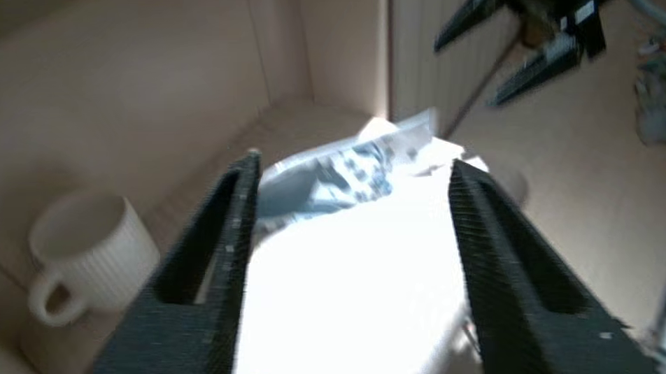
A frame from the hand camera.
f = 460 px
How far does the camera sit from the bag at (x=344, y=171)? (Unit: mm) 547
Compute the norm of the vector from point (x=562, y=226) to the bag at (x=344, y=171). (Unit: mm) 1025
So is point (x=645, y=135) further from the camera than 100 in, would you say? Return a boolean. false
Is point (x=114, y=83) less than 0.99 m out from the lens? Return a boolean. true
